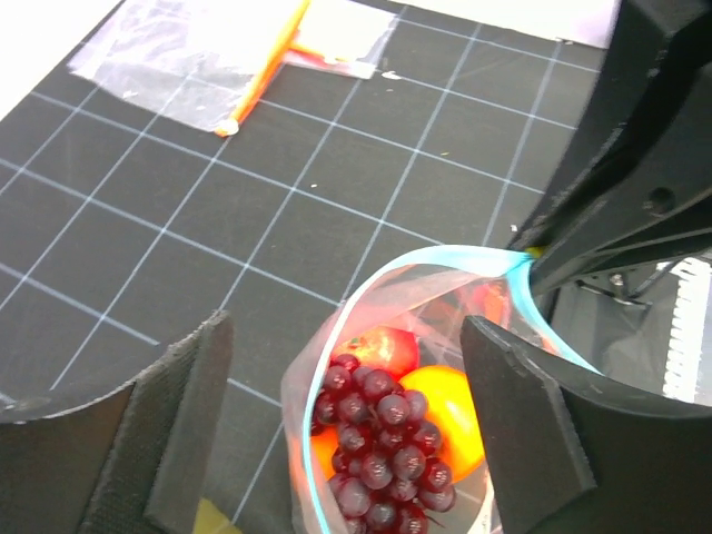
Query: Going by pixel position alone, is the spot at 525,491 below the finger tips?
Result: Yes.
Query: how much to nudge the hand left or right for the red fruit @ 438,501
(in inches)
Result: Right: 2.0 in.
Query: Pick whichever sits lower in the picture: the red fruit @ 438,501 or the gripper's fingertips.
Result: The red fruit @ 438,501.
